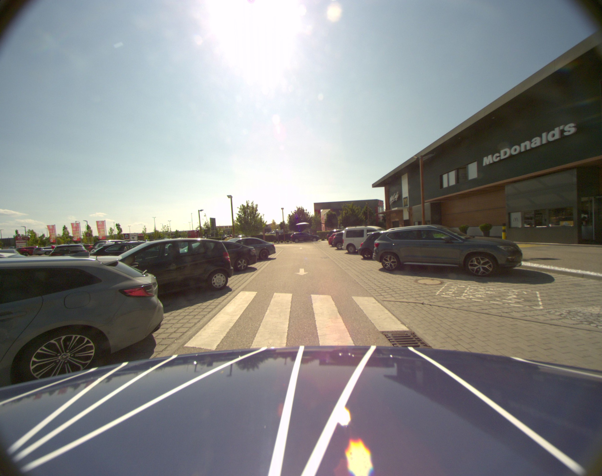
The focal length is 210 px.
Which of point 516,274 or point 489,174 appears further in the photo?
point 489,174

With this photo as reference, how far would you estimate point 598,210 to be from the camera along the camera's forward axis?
33.9 ft

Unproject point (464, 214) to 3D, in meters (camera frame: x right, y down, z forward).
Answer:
(14.66, -2.35, 19.15)

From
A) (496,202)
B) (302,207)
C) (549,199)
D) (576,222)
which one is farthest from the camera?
(302,207)

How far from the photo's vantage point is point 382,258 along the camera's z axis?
8.22 meters

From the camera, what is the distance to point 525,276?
6442mm

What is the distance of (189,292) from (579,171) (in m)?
18.7

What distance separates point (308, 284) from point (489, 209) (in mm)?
17649

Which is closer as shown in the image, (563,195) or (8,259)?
(8,259)

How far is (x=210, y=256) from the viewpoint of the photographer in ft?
20.3

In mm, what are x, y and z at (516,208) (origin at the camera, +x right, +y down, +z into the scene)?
(13566, -1983, 13360)

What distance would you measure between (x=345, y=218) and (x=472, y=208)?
75.5 ft

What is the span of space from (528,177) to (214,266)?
17.2m

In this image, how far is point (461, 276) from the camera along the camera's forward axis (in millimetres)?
6947

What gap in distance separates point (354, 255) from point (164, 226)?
42219mm

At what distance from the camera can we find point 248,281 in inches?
314

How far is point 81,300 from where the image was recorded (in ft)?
8.27

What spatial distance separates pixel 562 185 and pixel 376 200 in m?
69.6

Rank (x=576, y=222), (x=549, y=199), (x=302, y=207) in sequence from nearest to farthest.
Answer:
(x=576, y=222), (x=549, y=199), (x=302, y=207)

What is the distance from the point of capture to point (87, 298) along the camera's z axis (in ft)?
8.40

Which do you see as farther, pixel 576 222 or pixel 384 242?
pixel 576 222

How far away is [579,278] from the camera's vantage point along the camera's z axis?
5.73 metres

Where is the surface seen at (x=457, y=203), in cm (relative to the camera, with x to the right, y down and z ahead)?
(1466, -349, 1992)
